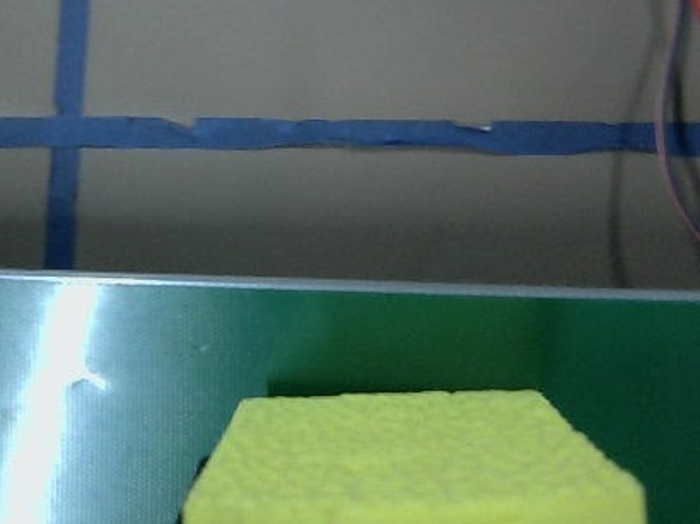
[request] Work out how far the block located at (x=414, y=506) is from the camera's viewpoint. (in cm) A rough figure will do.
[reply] 11 centimeters
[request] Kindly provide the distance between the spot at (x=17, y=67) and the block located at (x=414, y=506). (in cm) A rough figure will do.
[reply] 20 centimeters
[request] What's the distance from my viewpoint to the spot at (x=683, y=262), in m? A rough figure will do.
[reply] 0.22 meters
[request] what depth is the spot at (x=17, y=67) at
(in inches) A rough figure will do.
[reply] 10 inches
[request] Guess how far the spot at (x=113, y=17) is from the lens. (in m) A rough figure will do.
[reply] 0.24 meters
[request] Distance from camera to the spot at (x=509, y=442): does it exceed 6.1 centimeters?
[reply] yes
